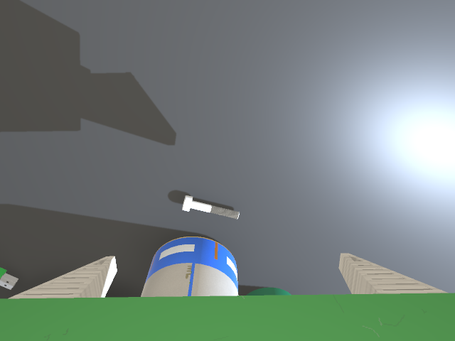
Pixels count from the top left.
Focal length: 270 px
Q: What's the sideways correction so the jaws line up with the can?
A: 2.4 cm to the left
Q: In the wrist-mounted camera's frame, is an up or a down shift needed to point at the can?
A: down
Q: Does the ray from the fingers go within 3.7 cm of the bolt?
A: yes
